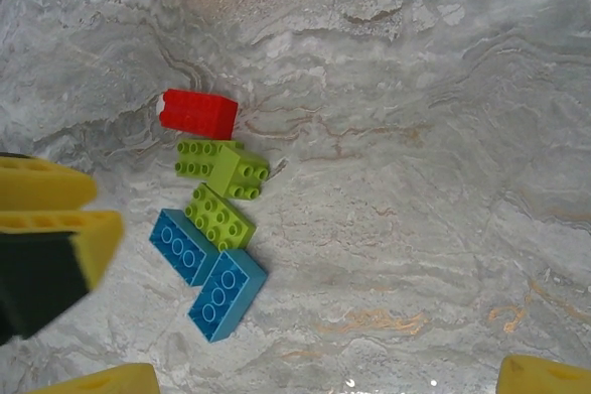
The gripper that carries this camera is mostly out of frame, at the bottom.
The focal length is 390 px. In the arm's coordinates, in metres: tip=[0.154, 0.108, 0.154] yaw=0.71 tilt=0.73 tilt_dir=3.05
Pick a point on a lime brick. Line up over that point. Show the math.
Lime brick: at (225, 226)
Where the gripper would land: (467, 303)
Error right in the picture ≈ -0.172 m
Error up in the picture ≈ 0.052 m
Picture right, in the arm's axes = (cos(yaw), sin(yaw)) = (cos(0.71), sin(0.71)) = (0.758, 0.652)
Picture up, in the arm's axes = (-sin(yaw), cos(yaw)) = (-0.652, 0.758)
Move = error right × picture right + error up × picture up = -0.172 × (0.758, 0.652) + 0.052 × (-0.652, 0.758) = (-0.164, -0.073) m
Goal = tip + move = (0.154, 0.108) + (-0.164, -0.073) = (-0.010, 0.035) m
Distance to move = √((-0.164)² + (-0.073)²) = 0.180 m
Already lined up (within 0.02 m)? 0.180 ≥ 0.02, so no
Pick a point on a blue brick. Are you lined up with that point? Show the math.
Blue brick: at (234, 283)
Where the gripper would land: (467, 303)
Error right in the picture ≈ -0.152 m
Error up in the picture ≈ 0.009 m
Picture right, in the arm's axes = (cos(yaw), sin(yaw)) = (cos(0.71), sin(0.71)) = (0.758, 0.652)
Picture up, in the arm's axes = (-sin(yaw), cos(yaw)) = (-0.652, 0.758)
Move = error right × picture right + error up × picture up = -0.152 × (0.758, 0.652) + 0.009 × (-0.652, 0.758) = (-0.121, -0.092) m
Goal = tip + move = (0.154, 0.108) + (-0.121, -0.092) = (0.033, 0.016) m
Distance to move = √((-0.121)² + (-0.092)²) = 0.152 m
Lined up (within 0.02 m)? 0.152 ≥ 0.02, so no
